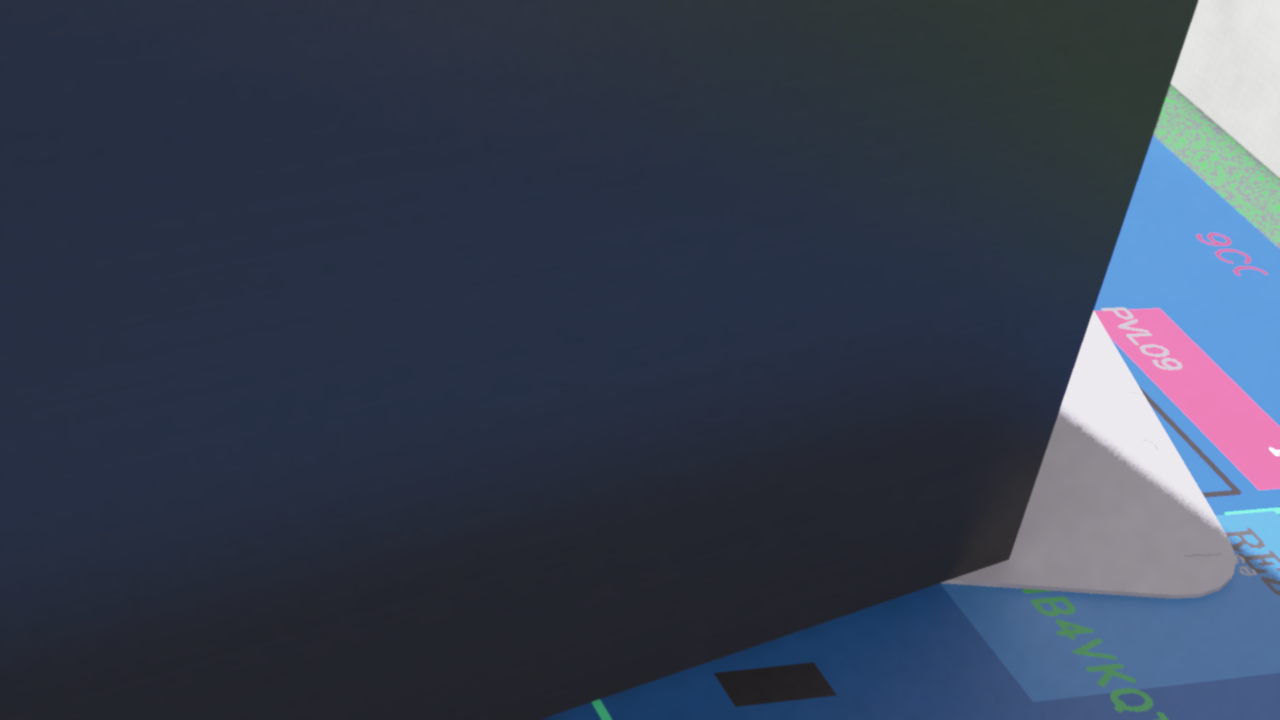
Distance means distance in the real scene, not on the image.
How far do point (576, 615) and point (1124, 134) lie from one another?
107mm

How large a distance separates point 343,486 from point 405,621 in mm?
29

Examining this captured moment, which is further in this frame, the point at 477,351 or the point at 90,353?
the point at 477,351

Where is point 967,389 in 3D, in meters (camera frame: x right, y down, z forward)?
(0.049, 0.004, 0.402)

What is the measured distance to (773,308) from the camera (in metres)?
0.361

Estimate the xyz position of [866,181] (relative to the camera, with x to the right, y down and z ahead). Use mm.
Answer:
(30, -24, 359)

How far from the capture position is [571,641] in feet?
1.219

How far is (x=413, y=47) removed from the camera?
0.294 m

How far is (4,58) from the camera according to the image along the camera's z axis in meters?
0.261

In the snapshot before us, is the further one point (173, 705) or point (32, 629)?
point (173, 705)

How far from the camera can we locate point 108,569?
0.307 m

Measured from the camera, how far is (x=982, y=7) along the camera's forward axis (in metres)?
0.355

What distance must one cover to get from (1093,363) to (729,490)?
144mm

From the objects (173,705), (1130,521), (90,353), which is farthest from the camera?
(1130,521)

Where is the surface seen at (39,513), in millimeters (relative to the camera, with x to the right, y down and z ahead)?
(-66, 17, 295)

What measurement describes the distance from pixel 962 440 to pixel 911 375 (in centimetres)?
2.3

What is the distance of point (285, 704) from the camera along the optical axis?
0.339 meters

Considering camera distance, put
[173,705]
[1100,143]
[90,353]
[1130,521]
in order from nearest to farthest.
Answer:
[90,353] → [173,705] → [1100,143] → [1130,521]

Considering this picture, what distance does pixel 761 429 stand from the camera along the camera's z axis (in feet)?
1.226

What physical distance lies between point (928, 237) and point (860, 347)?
0.060ft

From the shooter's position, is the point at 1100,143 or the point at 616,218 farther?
the point at 1100,143

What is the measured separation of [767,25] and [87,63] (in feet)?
0.311

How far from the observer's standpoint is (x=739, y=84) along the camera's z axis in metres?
0.332
